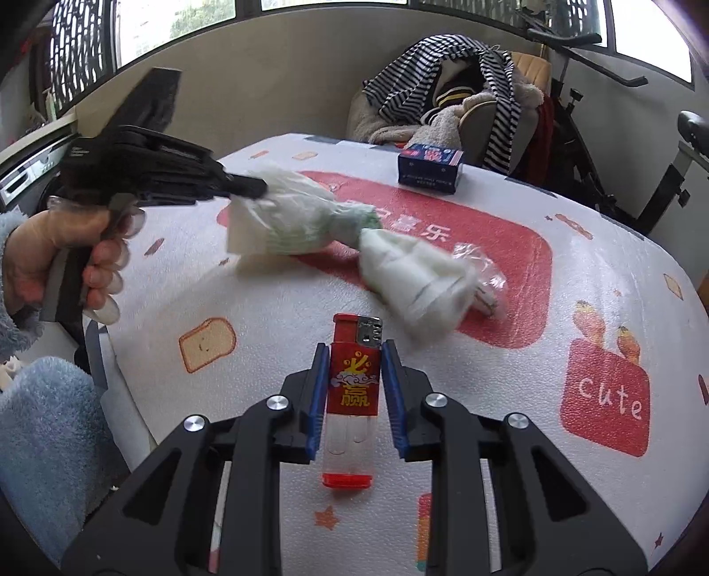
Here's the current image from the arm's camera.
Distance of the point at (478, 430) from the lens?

6.7cm.

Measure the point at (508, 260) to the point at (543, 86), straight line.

78.6cm.

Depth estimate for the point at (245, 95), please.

81.8cm.

